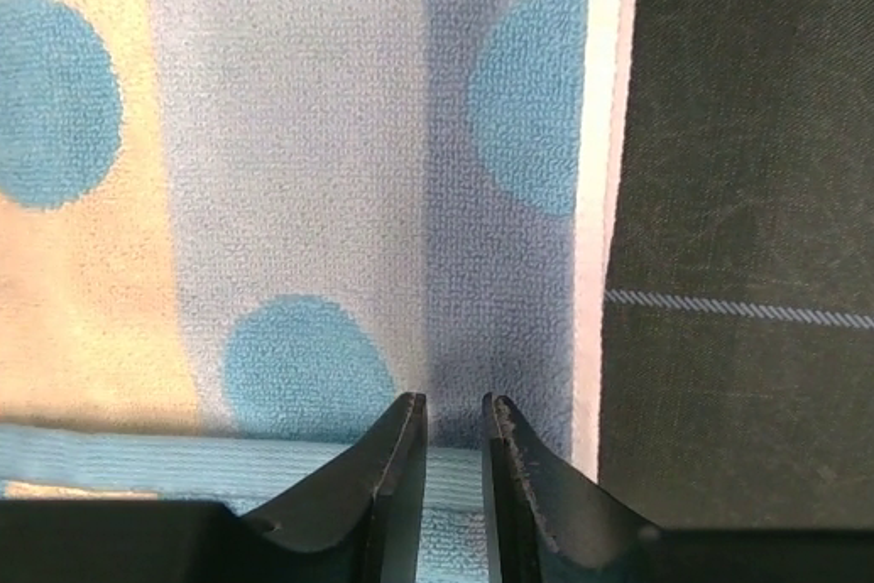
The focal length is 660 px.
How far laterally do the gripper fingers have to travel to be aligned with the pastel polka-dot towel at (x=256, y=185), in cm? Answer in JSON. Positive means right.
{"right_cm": -4.4}
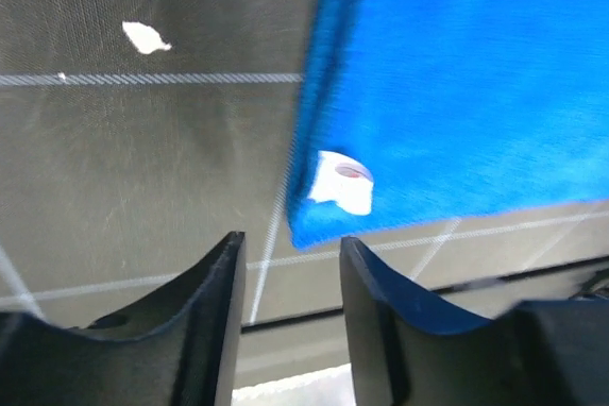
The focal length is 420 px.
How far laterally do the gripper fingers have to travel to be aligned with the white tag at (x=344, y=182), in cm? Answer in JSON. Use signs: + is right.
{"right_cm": 1.9}
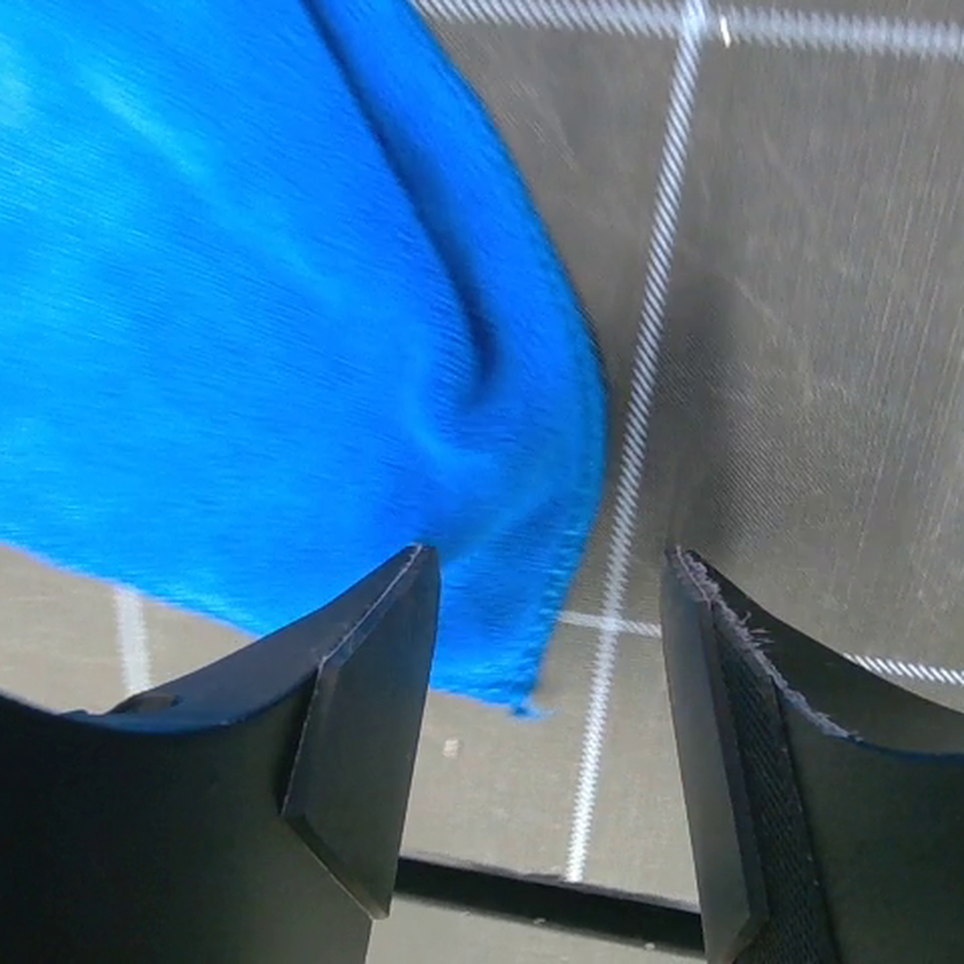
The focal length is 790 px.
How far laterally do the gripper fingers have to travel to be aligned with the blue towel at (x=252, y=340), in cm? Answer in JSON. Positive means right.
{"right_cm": -5.6}
